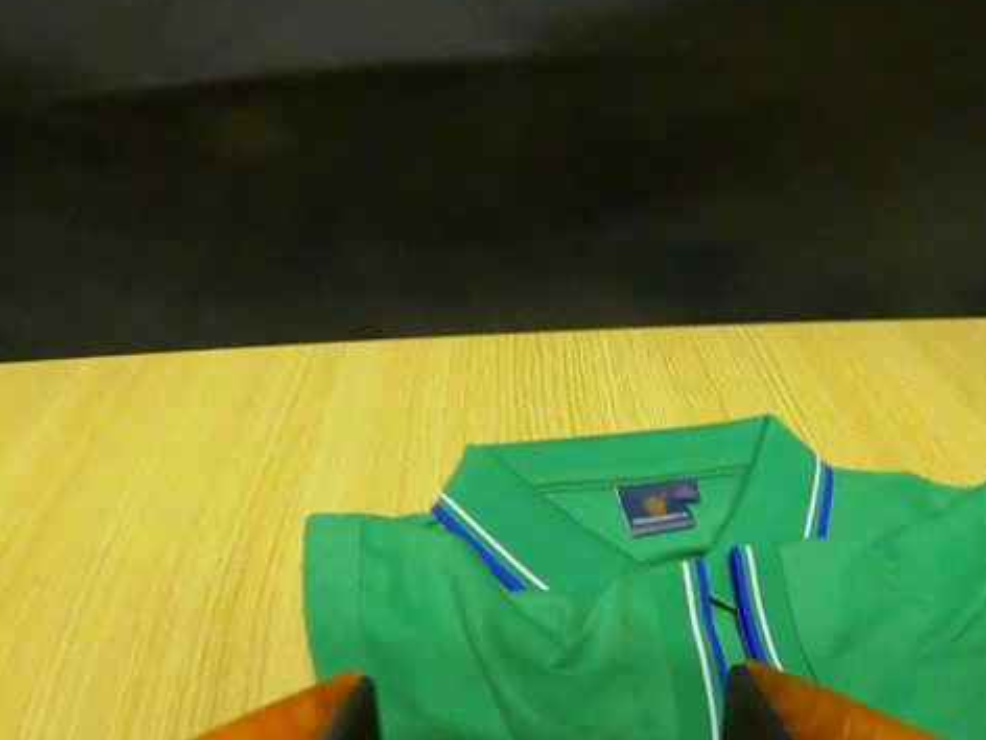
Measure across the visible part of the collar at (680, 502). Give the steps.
Real size ≈ 14.7 cm
Endpoints: (447, 526), (829, 487)
Size in the image = sqrt((829 - 447)^2 + (526 - 487)^2) = 384 px
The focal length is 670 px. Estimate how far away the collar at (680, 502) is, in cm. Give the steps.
Distance from the camera = focal length * real size / size in the image = 670 * 14.7 / 384 = 25.6 cm
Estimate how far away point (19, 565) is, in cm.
20.6
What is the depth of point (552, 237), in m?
0.355
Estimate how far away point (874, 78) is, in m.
0.291
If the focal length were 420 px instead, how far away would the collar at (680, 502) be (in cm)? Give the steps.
Distance from the camera = focal length * real size / size in the image = 420 * 14.7 / 384 = 16.1 cm
